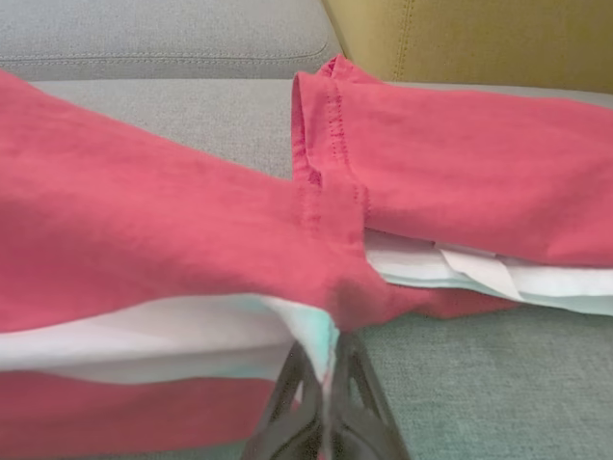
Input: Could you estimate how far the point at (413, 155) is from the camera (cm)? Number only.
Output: 21
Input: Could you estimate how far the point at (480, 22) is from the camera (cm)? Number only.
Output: 49
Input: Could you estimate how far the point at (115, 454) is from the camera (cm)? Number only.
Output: 13
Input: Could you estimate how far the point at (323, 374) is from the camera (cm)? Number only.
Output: 8
